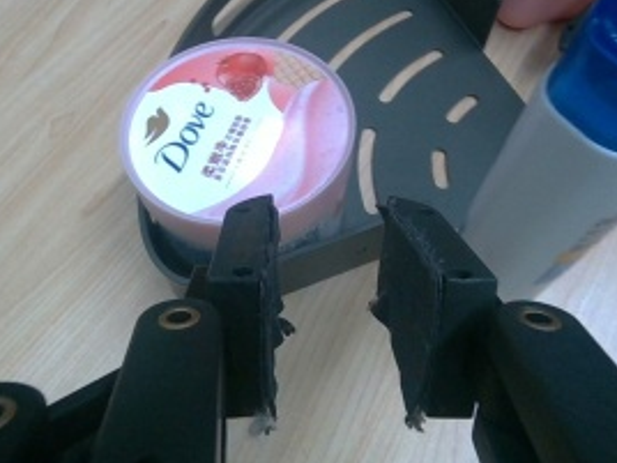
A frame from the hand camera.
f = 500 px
What's the camera's distance to the spot at pixel [477, 148]? Answer in cm. It's 28.1 cm away.
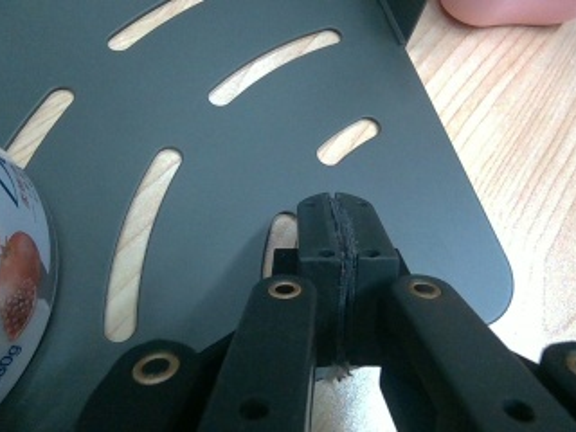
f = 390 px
What's the camera's distance to the spot at pixel [51, 332]? Answer in cm. It's 9.7 cm away.
